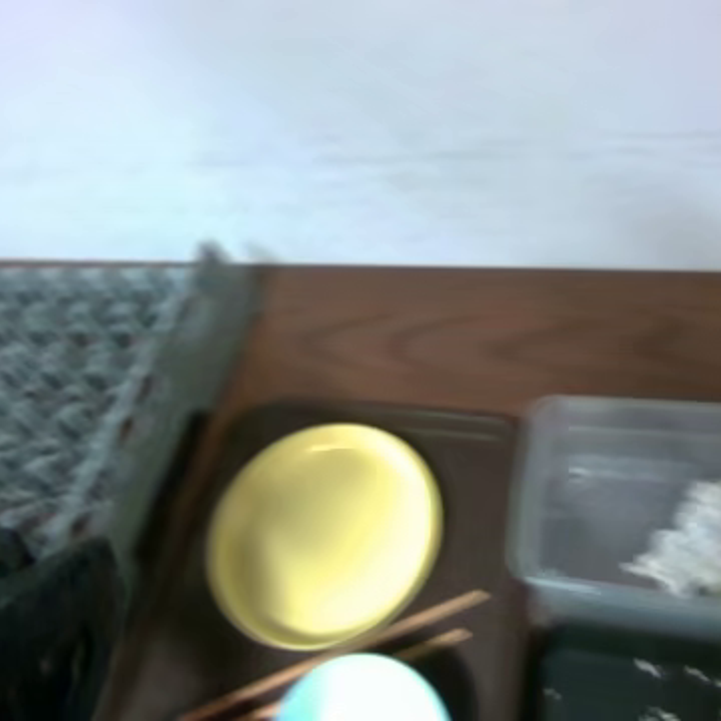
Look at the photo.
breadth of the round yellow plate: 191mm
